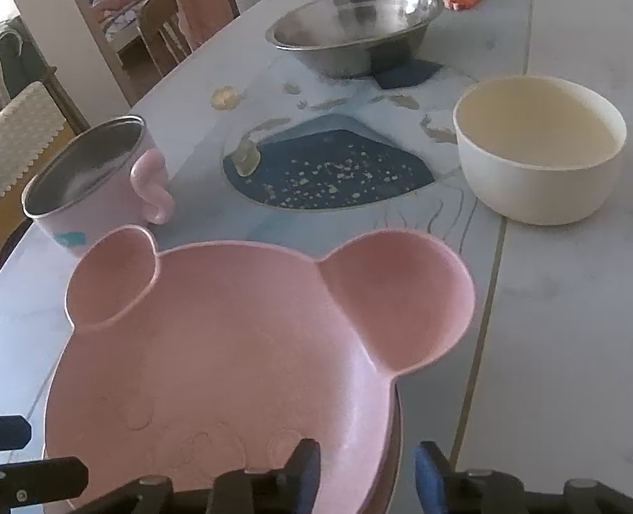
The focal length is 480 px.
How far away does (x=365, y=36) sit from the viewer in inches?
20.50

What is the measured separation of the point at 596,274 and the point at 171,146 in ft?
1.374

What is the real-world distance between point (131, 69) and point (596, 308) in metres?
3.534

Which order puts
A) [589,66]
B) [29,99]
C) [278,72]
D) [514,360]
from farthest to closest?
[29,99] → [278,72] → [589,66] → [514,360]

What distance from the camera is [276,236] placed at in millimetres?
344

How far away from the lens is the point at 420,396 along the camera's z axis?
23.3 cm

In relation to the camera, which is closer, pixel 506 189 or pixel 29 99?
pixel 506 189

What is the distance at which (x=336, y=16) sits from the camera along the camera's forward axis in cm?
53.1

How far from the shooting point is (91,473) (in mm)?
197

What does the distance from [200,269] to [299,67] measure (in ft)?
1.184

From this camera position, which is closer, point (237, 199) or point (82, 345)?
point (82, 345)

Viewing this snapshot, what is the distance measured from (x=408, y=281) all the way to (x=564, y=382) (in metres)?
0.099

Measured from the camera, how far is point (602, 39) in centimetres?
45.2

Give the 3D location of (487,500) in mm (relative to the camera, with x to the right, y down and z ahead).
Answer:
(31, 44, 74)

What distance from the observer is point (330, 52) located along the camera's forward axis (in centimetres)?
43.5

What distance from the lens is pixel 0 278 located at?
0.441 metres

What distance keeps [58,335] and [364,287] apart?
26.9cm

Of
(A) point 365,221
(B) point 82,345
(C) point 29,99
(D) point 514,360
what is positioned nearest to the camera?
(D) point 514,360

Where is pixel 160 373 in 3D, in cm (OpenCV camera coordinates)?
(-8.8, 6.2, 25.0)

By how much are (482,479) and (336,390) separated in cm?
12.6

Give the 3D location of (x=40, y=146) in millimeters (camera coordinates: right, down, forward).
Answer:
(-1187, -517, 1774)

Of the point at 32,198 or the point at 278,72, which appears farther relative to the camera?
the point at 278,72

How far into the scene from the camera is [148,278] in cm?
27.4
